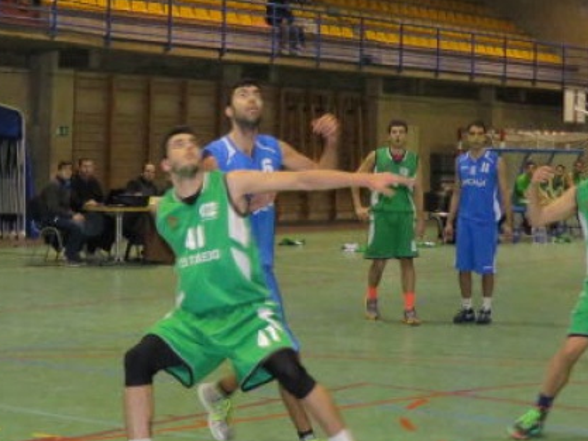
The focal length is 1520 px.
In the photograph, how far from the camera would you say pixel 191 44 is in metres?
28.2

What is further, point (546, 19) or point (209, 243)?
point (546, 19)

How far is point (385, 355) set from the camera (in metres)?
12.3

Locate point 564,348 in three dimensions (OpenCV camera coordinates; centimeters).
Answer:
(154, 73, 863)

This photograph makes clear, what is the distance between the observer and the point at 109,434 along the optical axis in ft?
28.8

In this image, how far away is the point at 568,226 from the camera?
31.5 m

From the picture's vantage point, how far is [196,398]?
10.2 m

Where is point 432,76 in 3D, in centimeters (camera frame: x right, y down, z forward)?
(304, -317, 3336)

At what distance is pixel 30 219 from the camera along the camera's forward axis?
26.7 metres

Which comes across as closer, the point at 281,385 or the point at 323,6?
the point at 281,385

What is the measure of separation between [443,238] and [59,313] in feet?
47.8

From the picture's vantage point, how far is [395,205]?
1479 cm

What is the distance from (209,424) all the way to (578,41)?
31985 millimetres

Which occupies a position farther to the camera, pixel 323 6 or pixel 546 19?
pixel 546 19

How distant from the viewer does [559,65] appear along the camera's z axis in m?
37.2

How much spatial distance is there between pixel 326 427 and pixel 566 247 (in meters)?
20.7

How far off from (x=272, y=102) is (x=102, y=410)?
879 inches

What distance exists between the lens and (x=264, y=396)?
1035 cm

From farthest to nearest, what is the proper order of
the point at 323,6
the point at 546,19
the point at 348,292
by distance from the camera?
the point at 546,19 → the point at 323,6 → the point at 348,292

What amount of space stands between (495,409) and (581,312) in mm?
1325

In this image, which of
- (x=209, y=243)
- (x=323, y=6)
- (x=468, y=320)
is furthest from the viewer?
(x=323, y=6)

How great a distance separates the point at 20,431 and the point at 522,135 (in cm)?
2268

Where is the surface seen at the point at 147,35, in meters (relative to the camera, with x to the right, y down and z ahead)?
(-2.64, -3.33, 27.55)
